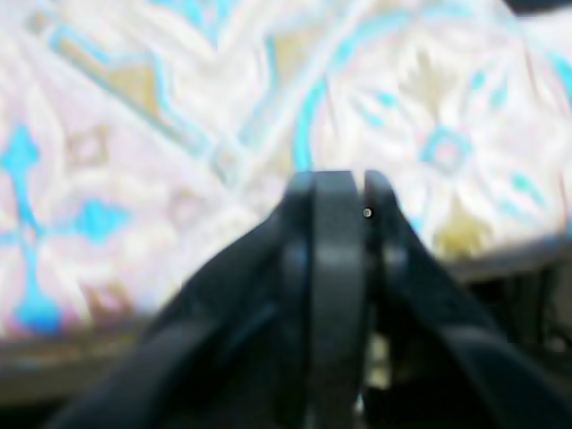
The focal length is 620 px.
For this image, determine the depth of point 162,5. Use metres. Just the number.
0.19
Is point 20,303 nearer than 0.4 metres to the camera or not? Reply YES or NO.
YES
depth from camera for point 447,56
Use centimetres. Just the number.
17
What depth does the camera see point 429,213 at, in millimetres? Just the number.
167
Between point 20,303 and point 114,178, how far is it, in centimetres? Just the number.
4
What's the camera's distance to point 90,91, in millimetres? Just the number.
191
